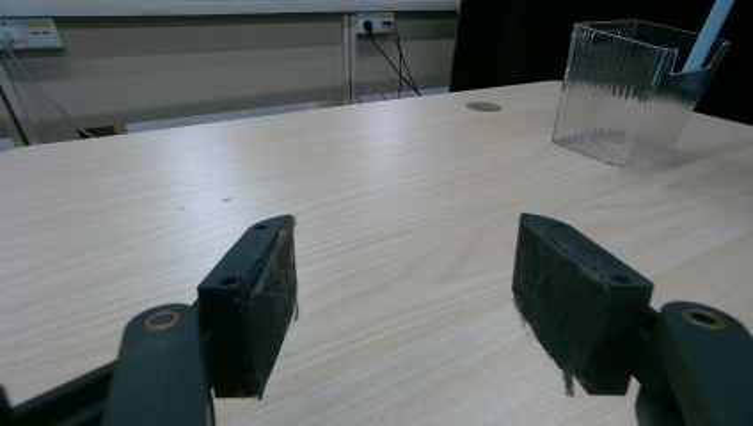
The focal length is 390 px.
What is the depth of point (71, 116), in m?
1.292
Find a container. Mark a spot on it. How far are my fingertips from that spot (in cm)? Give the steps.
Where the fingertips would meet: at (409, 238), depth ≈ 11.4 cm
Container: at (627, 87), depth ≈ 33.1 cm
Ahead = object depth - fingertip depth = 33.1 - 11.4 = 21.7 cm
Right of the fingertips ≈ 20.8 cm
Down from the fingertips ≈ -11.6 cm
Straight-line distance = √(ahead² + right² + down²) = √(21.7² + 20.8² + (-11.6)²) = 32.2 cm
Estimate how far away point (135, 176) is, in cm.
32.9
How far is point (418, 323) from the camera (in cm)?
19.5
